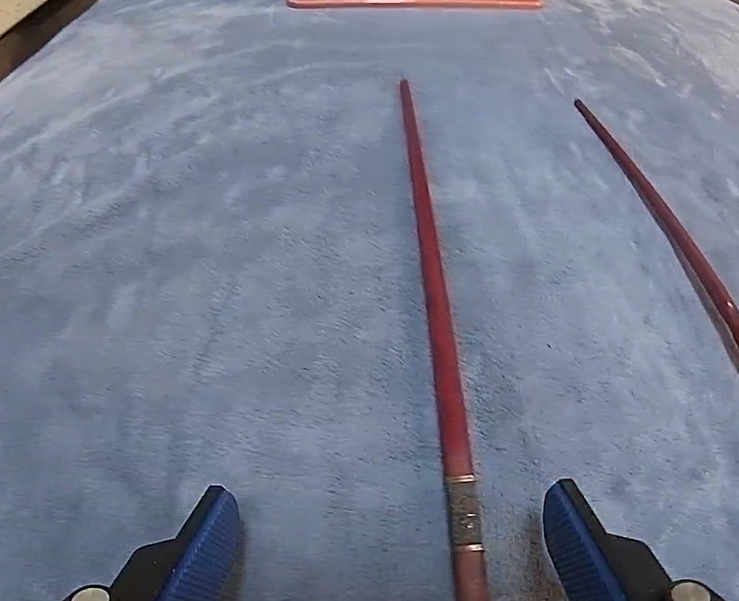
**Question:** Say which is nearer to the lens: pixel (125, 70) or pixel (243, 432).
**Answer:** Pixel (243, 432).

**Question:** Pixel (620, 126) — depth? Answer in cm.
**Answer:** Approx. 24.5 cm.

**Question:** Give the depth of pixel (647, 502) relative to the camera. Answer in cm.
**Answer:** Approx. 12.9 cm.

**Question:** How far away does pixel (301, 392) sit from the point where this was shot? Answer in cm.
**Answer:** Approx. 15.2 cm.

